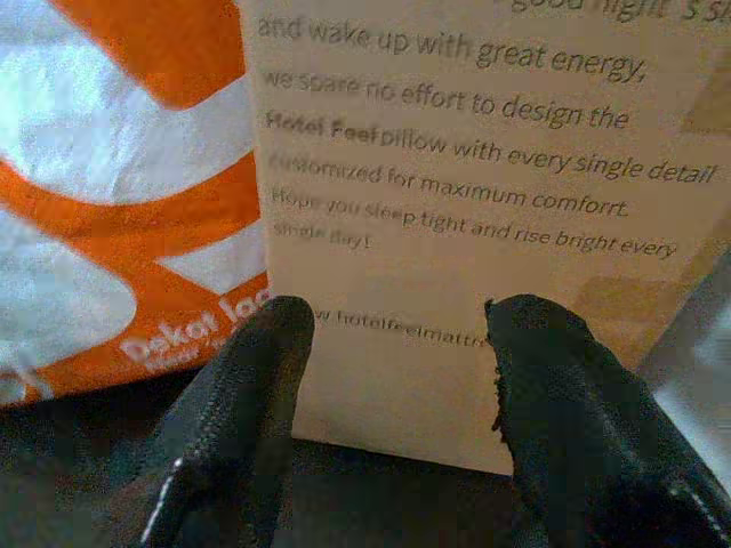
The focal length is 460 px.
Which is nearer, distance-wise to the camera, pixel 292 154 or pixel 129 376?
pixel 292 154

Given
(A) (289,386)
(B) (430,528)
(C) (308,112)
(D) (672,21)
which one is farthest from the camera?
(B) (430,528)

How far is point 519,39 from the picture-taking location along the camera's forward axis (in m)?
0.130

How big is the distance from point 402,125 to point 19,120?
161 millimetres

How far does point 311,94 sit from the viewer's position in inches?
5.98

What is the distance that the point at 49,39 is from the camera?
0.565ft

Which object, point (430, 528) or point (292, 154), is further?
point (430, 528)

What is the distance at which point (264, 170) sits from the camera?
0.578 feet

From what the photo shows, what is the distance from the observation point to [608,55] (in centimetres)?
12.8

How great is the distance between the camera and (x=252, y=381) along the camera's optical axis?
0.223 feet

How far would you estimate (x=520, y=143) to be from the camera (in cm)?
14.9

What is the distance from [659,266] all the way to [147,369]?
0.288 m

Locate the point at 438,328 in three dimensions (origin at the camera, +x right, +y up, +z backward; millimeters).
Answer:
(34, -27, -212)

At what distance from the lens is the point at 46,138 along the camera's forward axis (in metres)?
0.194

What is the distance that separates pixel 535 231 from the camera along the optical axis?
0.555 ft

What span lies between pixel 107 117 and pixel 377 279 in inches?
5.26

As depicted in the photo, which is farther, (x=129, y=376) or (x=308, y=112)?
(x=129, y=376)

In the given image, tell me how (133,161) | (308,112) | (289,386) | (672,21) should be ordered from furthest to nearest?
(133,161)
(308,112)
(672,21)
(289,386)

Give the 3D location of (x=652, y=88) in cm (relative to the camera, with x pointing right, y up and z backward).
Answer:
(8.4, 5.3, -13.2)

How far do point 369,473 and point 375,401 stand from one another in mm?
60

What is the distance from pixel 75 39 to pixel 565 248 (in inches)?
7.97

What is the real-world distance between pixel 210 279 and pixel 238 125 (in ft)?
0.297

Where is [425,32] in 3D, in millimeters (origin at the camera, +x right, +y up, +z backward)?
(18, 69, -133)
